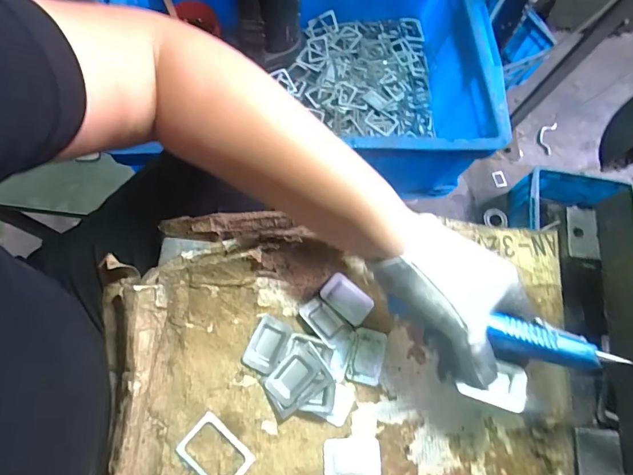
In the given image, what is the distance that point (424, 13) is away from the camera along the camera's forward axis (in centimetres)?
69.3

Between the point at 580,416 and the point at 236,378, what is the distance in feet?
0.888

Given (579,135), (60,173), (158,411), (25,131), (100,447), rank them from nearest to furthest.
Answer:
1. (25,131)
2. (100,447)
3. (158,411)
4. (60,173)
5. (579,135)

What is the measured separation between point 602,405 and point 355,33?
24.61 inches

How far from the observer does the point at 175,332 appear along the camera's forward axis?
1.028 feet

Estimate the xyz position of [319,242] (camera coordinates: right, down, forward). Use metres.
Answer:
(0.003, 0.004, 0.334)

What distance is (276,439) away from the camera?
0.298m

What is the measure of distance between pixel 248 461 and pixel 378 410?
0.101 metres

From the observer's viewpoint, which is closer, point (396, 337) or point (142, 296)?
point (142, 296)

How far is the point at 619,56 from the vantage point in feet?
4.788

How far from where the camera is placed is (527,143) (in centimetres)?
133.0

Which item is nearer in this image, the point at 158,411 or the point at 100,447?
the point at 100,447

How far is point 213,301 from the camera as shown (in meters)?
0.321

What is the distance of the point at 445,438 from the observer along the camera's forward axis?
11.99 inches

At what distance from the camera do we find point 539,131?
1343 mm

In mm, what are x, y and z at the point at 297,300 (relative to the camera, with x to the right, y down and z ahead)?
(-16, 51, 329)

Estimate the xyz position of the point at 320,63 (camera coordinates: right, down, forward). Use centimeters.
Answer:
(0.6, -29.4, 68.2)

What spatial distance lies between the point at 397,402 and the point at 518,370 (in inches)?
3.63

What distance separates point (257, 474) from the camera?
29.2 cm

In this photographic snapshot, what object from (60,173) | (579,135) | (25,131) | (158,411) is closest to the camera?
(25,131)

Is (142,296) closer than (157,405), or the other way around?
(142,296)

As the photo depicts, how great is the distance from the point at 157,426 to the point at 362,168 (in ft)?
0.778

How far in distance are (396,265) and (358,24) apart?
601mm
